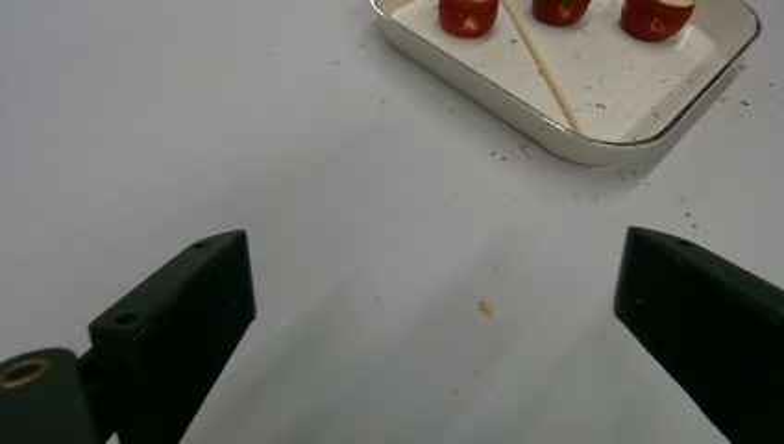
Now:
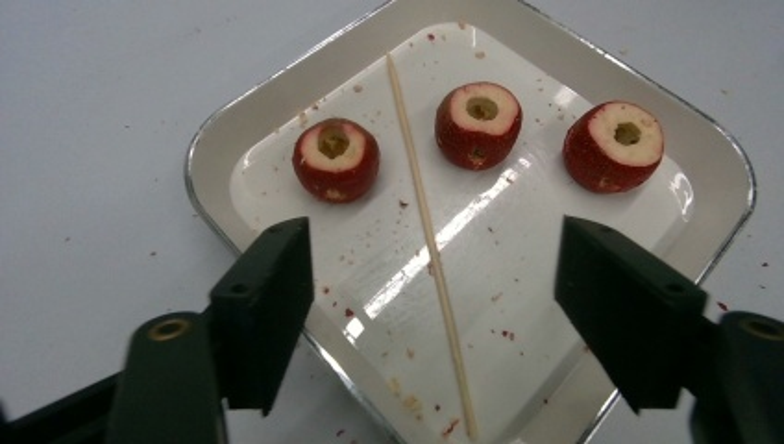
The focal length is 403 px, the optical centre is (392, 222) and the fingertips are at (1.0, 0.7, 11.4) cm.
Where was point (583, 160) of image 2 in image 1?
[639, 10]
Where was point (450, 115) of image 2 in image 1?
out of view
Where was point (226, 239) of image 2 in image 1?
[413, 33]
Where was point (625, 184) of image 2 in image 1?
[670, 24]
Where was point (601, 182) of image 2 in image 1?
[653, 24]
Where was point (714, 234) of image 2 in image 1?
[720, 62]
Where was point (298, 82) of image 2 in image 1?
out of view
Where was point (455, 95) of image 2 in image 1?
out of view
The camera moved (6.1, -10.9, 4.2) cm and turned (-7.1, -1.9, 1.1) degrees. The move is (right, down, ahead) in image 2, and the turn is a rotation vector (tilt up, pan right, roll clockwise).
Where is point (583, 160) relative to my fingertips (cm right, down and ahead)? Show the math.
Match in image 1: (639, 10)
Lens distortion: small
With the camera's turn undone = (639, 10) rotated by (7.1, 1.9, -1.1) degrees = (674, -70)
Disparity in y = -70 - 160 = -230 px
Pixels from centre = -70 - 222 = -292 px
Depth = (focal length * move down - pixels from centre * move ahead) / disparity = (403 * (-10.9) - (-292) * 4.2) / (-230) = (-4392.7 - (-1226.4)) / (-230) = -3166.3 / (-230) = 13.8 cm
Right of the camera = (x - centre x) * depth / focal length = (583 - 392) * 13.8 / 403 = 6.5 cm
Down from the camera = (y - centre y) * depth / focal length = (160 - 222) * 13.8 / 403 = -2.1 cm
Offset = (right, down, depth) - fingertips = (6.5, -2.1, 13.8) - (1.0, 0.7, 11.4) = (5.5, -2.8, 2.4) cm
Would the fingertips close on that exact spot? no
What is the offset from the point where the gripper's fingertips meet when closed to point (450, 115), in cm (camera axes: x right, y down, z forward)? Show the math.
Match in image 1: out of view, so can't triangulate
Depth by eye ~ 13.5 cm
Right of the camera = (x - centre x) * depth / focal length = (450 - 392) * 13.5 / 403 = 1.9 cm
Down from the camera = (y - centre y) * depth / focal length = (115 - 222) * 13.5 / 403 = -3.6 cm
Offset = (right, down, depth) - fingertips = (1.9, -3.6, 13.5) - (1.0, 0.7, 11.4) = (0.9, -4.3, 2.1) cm
Would the fingertips close on that exact spot? no
